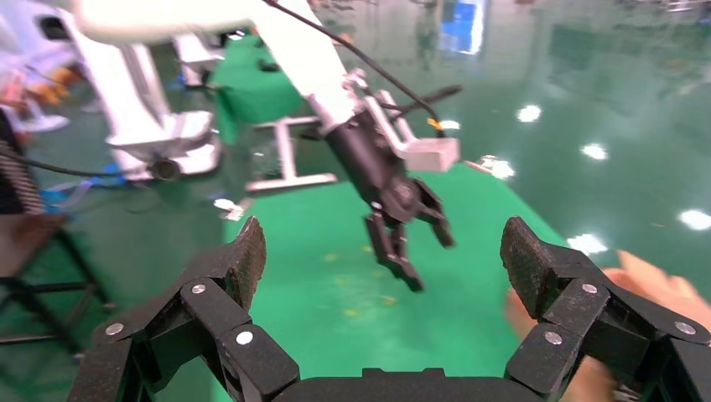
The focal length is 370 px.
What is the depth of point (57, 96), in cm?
385.8
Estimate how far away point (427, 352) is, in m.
0.490
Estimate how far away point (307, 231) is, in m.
0.701
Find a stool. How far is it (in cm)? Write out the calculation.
Location: (28, 230)
Opposite edges: (57, 214), (57, 339)
Size in pixels = 339 - 214 = 125 px
True size ≈ 40.1 cm
Depth = focal length · true size / size in pixels = 370 · 40.1 / 125 = 118.7 cm
